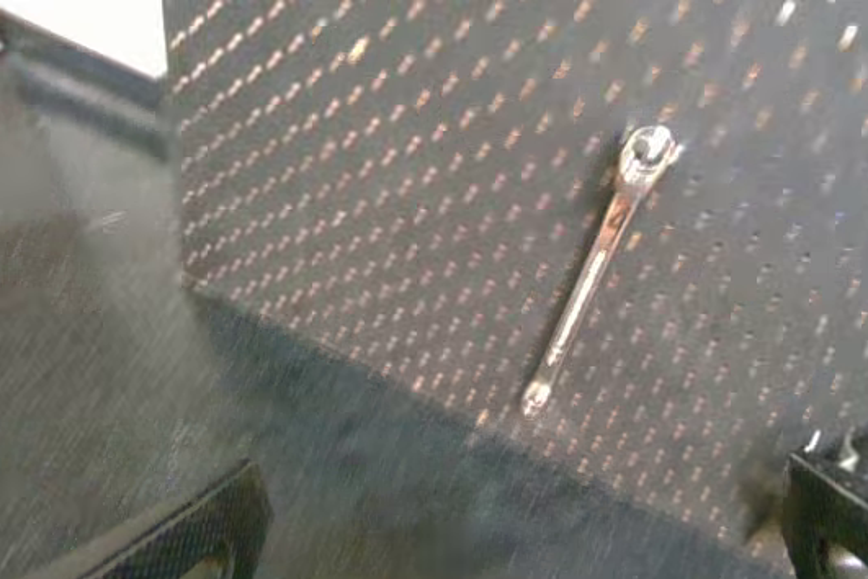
tool-frame up/down offset to the chrome wrench: up: 2.3 cm
the chrome wrench side relative to gripper (left/right): right
the chrome wrench forward separation from fingertips along the approach axis: 18.7 cm
